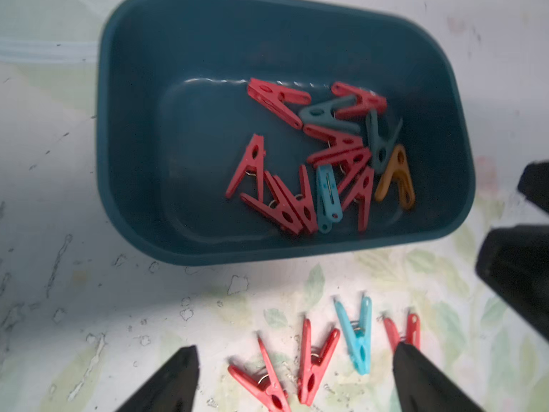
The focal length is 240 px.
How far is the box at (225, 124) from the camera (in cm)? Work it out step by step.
Physical span ≈ 24.1 cm
Opposite edges: (96, 124), (465, 124)
Span in pixels = 465 - 96 = 369 px
Distance = focal length * physical span / span in pixels = 240 * 24.1 / 369 = 15.7 cm
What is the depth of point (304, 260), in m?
0.206
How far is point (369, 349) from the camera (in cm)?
19.6
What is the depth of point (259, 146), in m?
0.200
